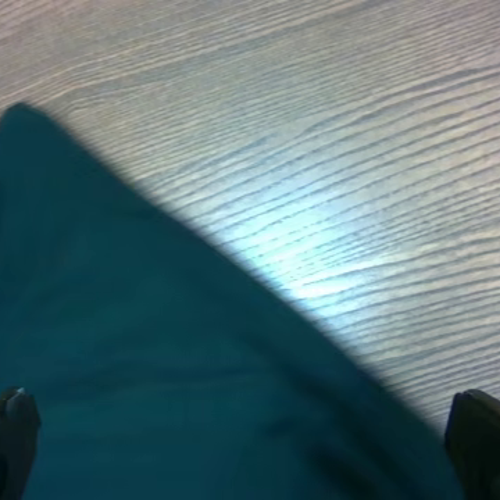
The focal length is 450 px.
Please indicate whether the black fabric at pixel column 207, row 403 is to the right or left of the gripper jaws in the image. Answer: Left
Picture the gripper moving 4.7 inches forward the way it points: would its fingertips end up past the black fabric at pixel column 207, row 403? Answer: No
